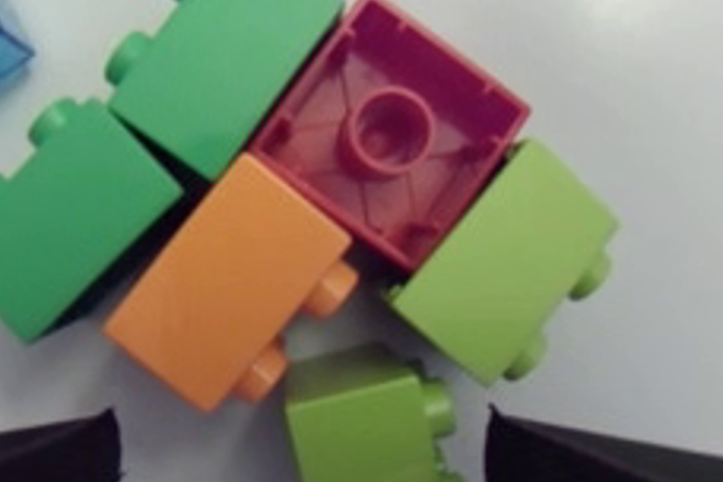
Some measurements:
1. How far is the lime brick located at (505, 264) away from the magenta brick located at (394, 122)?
~2.9 centimetres
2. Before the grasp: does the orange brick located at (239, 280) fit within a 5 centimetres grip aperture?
yes
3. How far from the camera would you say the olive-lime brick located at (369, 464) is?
I'd say 9.8 centimetres.
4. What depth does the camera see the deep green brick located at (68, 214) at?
Around 9.5 centimetres.
